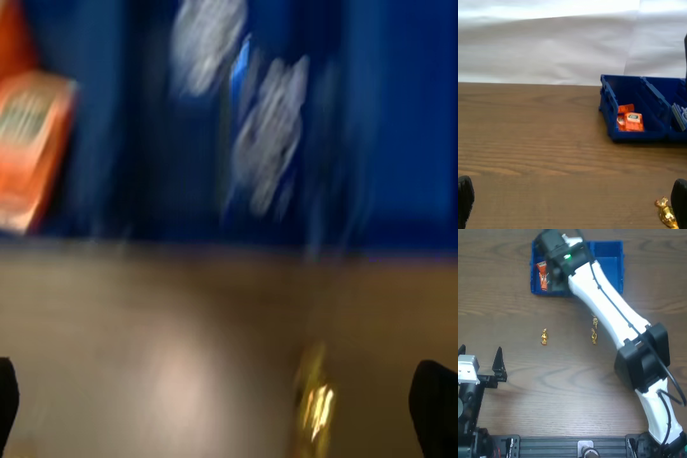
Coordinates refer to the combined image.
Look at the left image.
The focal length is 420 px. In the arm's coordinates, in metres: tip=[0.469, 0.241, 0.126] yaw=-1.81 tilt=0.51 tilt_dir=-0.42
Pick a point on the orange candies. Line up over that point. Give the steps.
Orange candies: pixel (3, 127)
Where the gripper would land: (195, 288)
Error right in the picture ≈ -0.092 m
Error up in the picture ≈ 0.076 m
Picture right, in the arm's axes = (cos(yaw), sin(yaw)) = (cos(-1.81), sin(-1.81)) = (-0.237, -0.972)
Picture up, in the arm's axes = (-sin(yaw), cos(yaw)) = (0.972, -0.237)
Move = error right * picture right + error up * picture up = -0.092 * (-0.237, -0.972) + 0.076 * (0.972, -0.237) = (0.096, 0.071) m
New position = tip + move = (0.469, 0.241) + (0.096, 0.071) = (0.565, 0.312) m
Length of the move = sqrt(0.096^2 + 0.071^2) = 0.119 m
Already lined up (within 0.02 m)? 0.119 >= 0.02, so no
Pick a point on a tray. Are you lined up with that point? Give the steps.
Tray: pixel (448, 127)
Where the gripper would land: (195, 288)
Error right in the picture ≈ 0.145 m
Error up in the picture ≈ 0.096 m
Picture right, in the arm's axes = (cos(yaw), sin(yaw)) = (cos(-1.81), sin(-1.81)) = (-0.237, -0.972)
Picture up, in the arm's axes = (-sin(yaw), cos(yaw)) = (0.972, -0.237)
Move = error right * picture right + error up * picture up = 0.145 * (-0.237, -0.972) + 0.096 * (0.972, -0.237) = (0.059, -0.164) m
New position = tip + move = (0.469, 0.241) + (0.059, -0.164) = (0.528, 0.077) m
Length of the move = sqrt(0.059^2 + (-0.164)^2) = 0.174 m
Lined up (within 0.02 m)? 0.174 >= 0.02, so no
